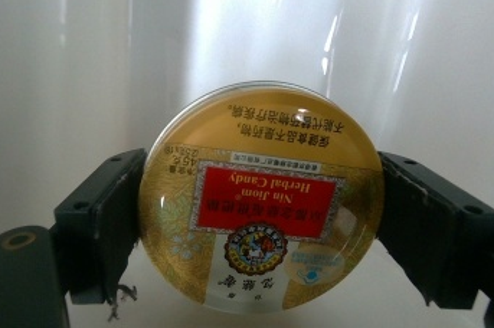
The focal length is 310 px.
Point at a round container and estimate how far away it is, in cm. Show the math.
Pixel: (261, 190)
Opposite edges: (140, 197), (382, 197)
Size in the image = 382 − 140 = 242 px
Physical size ≈ 6.4 cm
Distance from the camera = focal length × physical size / size in the image = 310 × 6.4 / 242 = 8.2 cm
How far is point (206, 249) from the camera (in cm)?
8.4
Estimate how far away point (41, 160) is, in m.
0.181
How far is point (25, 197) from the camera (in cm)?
18.8
